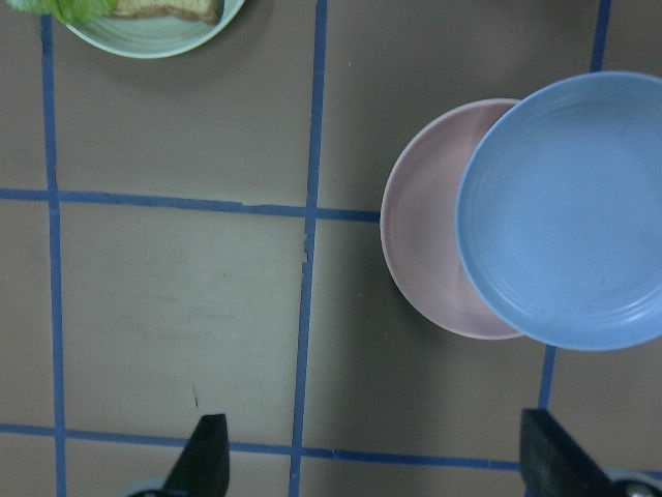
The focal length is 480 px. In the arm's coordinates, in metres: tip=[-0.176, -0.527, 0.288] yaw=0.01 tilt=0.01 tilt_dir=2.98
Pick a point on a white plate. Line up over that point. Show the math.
White plate: at (157, 36)
Going straight down, the gripper lands at: (350, 275)
Error right in the image: about -0.166 m
Error up in the image: about 0.216 m
Image right, in the arm's axes = (cos(yaw), sin(yaw)) = (cos(0.01), sin(0.01)) = (1.000, 0.010)
Image up, in the arm's axes = (-sin(yaw), cos(yaw)) = (-0.010, 1.000)
Move = error right * image right + error up * image up = -0.166 * (1.000, 0.010) + 0.216 * (-0.010, 1.000) = (-0.168, 0.214) m
Goal = tip + move = (-0.176, -0.527) + (-0.168, 0.214) = (-0.344, -0.313) m
Distance to move = sqrt((-0.168)^2 + 0.214^2) = 0.272 m
Lined up before moving (within 0.02 m)? 0.272 >= 0.02, so no
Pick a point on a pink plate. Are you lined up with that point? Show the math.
Pink plate: at (417, 225)
Going straight down, the gripper lands at: (350, 275)
Error right in the image: about 0.060 m
Error up in the image: about 0.047 m
Image right, in the arm's axes = (cos(yaw), sin(yaw)) = (cos(0.01), sin(0.01)) = (1.000, 0.010)
Image up, in the arm's axes = (-sin(yaw), cos(yaw)) = (-0.010, 1.000)
Move = error right * image right + error up * image up = 0.060 * (1.000, 0.010) + 0.047 * (-0.010, 1.000) = (0.060, 0.048) m
Goal = tip + move = (-0.176, -0.527) + (0.060, 0.048) = (-0.116, -0.479) m
Distance to move = sqrt(0.060^2 + 0.048^2) = 0.077 m
Lined up (within 0.02 m)? 0.077 >= 0.02, so no
